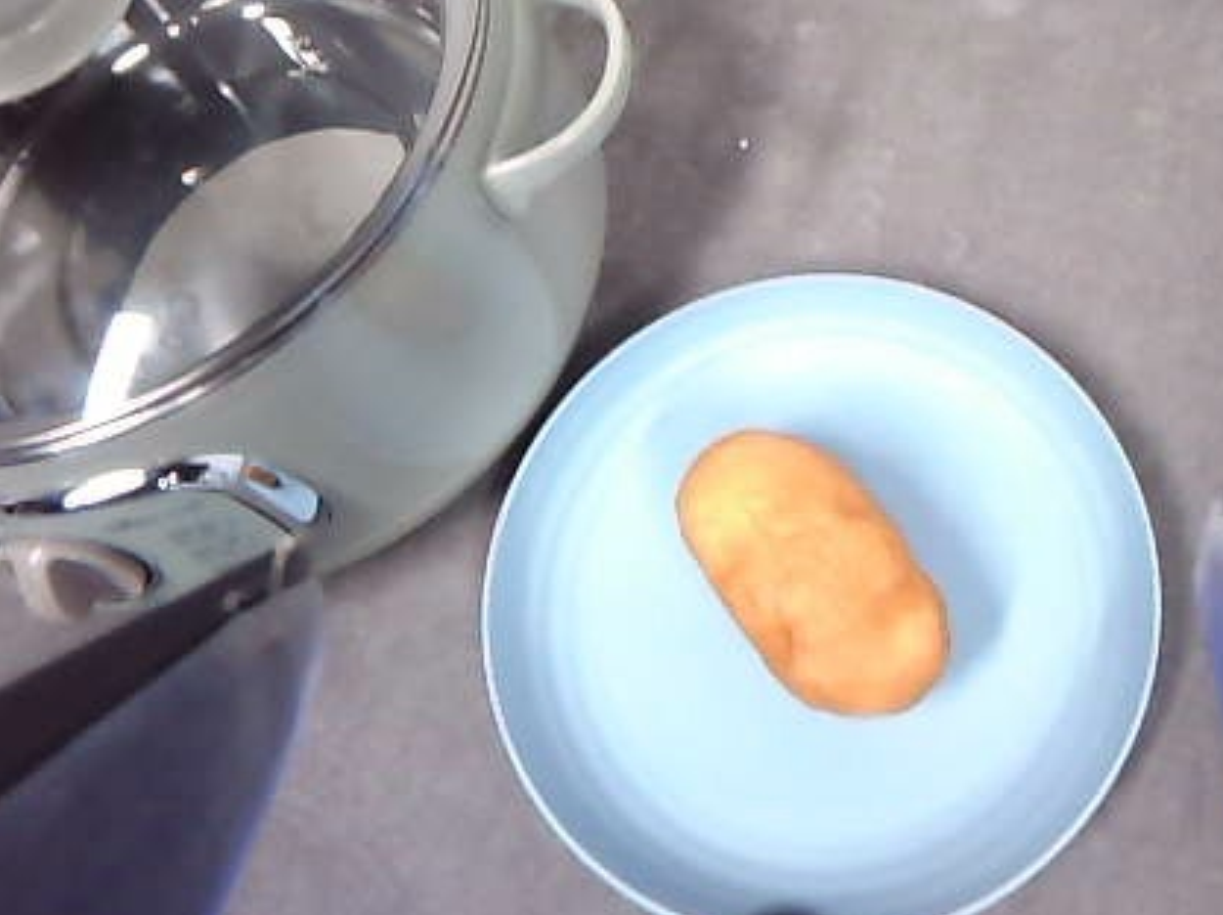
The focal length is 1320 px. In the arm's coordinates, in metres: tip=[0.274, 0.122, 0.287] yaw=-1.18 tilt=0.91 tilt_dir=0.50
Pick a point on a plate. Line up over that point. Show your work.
Plate: pixel (728, 802)
Where the gripper would land: (892, 903)
Offset right in the image ≈ -0.047 m
Offset up in the image ≈ 0.028 m
Image right, in the arm's axes = (cos(yaw), sin(yaw)) = (cos(-1.18), sin(-1.18)) = (0.381, -0.925)
Image up, in the arm's axes = (-sin(yaw), cos(yaw)) = (0.925, 0.381)
Move = offset right · image right + offset up · image up = -0.047 · (0.381, -0.925) + 0.028 · (0.925, 0.381) = (0.008, 0.054) m
Goal = tip + move = (0.274, 0.122) + (0.008, 0.054) = (0.282, 0.176) m
Distance to move = √(0.008² + 0.054²) = 0.055 m
Lined up already (within 0.02 m)? 0.055 ≥ 0.02, so no
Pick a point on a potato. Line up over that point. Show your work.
Potato: pixel (819, 576)
Where the gripper would land: (892, 903)
Offset right in the image ≈ -0.014 m
Offset up in the image ≈ 0.074 m
Image right, in the arm's axes = (cos(yaw), sin(yaw)) = (cos(-1.18), sin(-1.18)) = (0.381, -0.925)
Image up, in the arm's axes = (-sin(yaw), cos(yaw)) = (0.925, 0.381)
Move = offset right · image right + offset up · image up = -0.014 · (0.381, -0.925) + 0.074 · (0.925, 0.381) = (0.063, 0.041) m
Goal = tip + move = (0.274, 0.122) + (0.063, 0.041) = (0.337, 0.163) m
Distance to move = √(0.063² + 0.041²) = 0.075 m
Lined up already (within 0.02 m)? 0.075 ≥ 0.02, so no
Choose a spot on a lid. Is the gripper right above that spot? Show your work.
Lid: pixel (104, 156)
Where the gripper would land: (892, 903)
Offset right in the image ≈ -0.268 m
Offset up in the image ≈ 0.241 m
Image right, in the arm's axes = (cos(yaw), sin(yaw)) = (cos(-1.18), sin(-1.18)) = (0.381, -0.925)
Image up, in the arm's axes = (-sin(yaw), cos(yaw)) = (0.925, 0.381)
Move = offset right · image right + offset up · image up = -0.268 · (0.381, -0.925) + 0.241 · (0.925, 0.381) = (0.121, 0.340) m
Goal = tip + move = (0.274, 0.122) + (0.121, 0.340) = (0.395, 0.462) m
Distance to move = √(0.121² + 0.340²) = 0.361 m
Lined up (within 0.02 m)? 0.361 ≥ 0.02, so no
